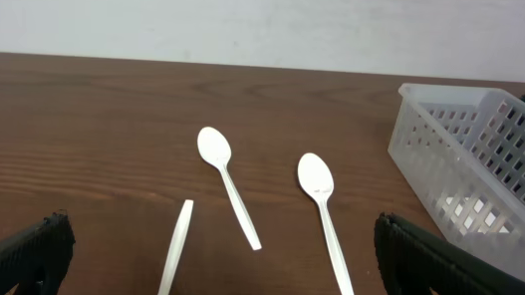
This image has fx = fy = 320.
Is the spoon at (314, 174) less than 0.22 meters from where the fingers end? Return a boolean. false
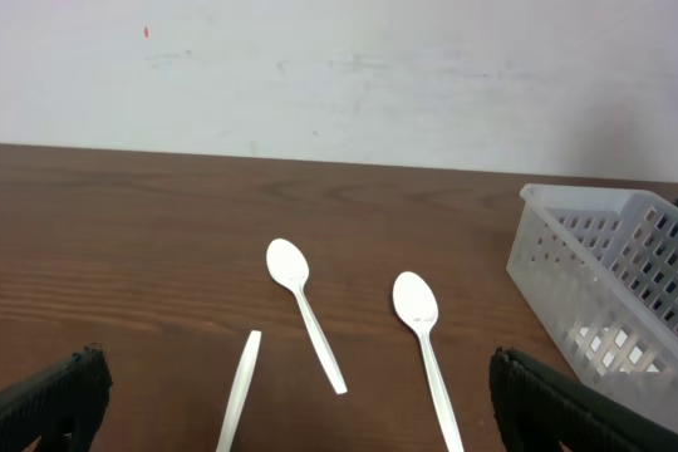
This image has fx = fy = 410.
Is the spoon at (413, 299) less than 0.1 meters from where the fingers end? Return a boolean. false
